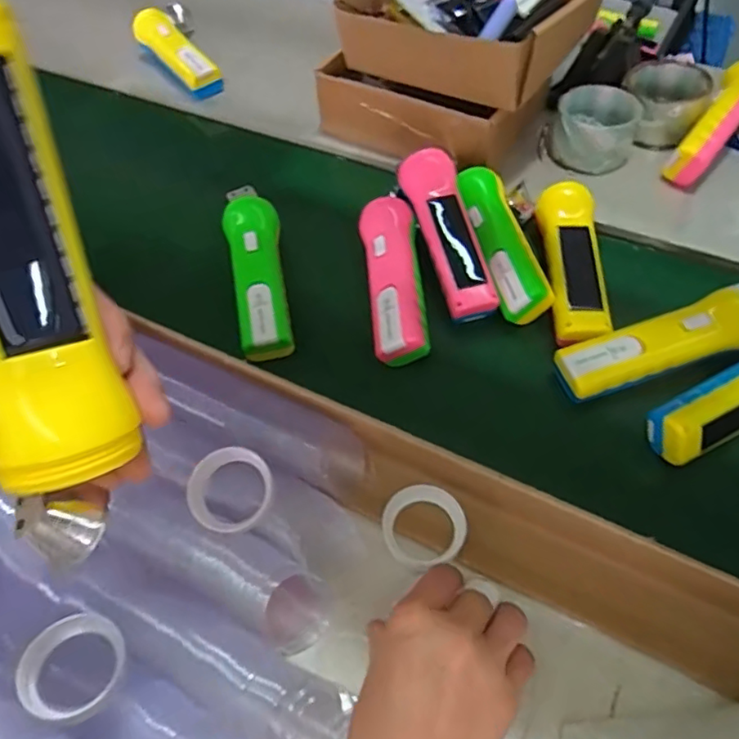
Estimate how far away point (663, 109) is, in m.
0.600
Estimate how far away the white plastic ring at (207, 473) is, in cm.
38.1
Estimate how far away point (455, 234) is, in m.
0.495
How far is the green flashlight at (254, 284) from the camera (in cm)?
51.3
